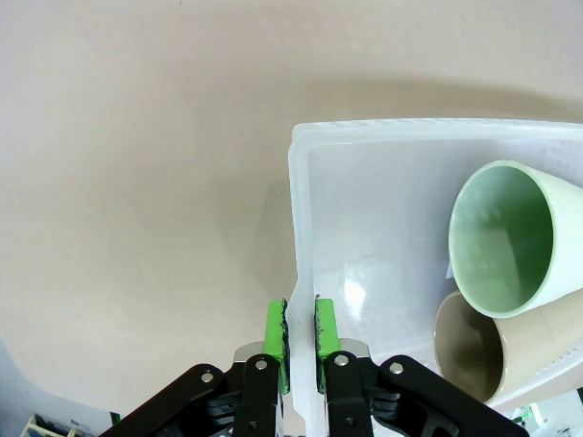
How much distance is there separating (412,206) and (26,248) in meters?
0.294

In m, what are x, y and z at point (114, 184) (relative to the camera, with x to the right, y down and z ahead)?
(-0.120, -0.023, 0.216)

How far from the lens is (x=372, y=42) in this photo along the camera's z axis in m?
0.203

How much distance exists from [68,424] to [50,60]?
84.20 inches

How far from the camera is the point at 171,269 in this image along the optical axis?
248mm

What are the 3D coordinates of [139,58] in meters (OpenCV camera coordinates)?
(-0.096, -0.102, 0.191)

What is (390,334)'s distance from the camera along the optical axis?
9.15 inches

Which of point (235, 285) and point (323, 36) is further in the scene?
point (235, 285)

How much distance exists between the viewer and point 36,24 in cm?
16.7

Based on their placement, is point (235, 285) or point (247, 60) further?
point (235, 285)

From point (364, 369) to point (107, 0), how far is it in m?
0.245

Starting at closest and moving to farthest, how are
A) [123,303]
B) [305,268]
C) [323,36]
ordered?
[305,268], [323,36], [123,303]

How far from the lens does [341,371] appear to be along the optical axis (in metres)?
0.097

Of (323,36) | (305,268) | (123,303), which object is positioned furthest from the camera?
(123,303)

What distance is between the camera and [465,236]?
18.9 cm

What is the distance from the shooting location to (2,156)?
0.195 m

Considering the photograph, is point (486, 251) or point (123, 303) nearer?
point (486, 251)

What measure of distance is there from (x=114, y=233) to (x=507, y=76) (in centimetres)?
31.9

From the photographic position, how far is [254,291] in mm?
271

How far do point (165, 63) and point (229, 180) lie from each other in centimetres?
8.8

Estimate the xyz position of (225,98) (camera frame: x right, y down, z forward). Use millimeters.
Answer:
(-42, -76, 209)

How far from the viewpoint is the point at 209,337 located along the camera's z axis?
28.7cm

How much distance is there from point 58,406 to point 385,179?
2.072 meters
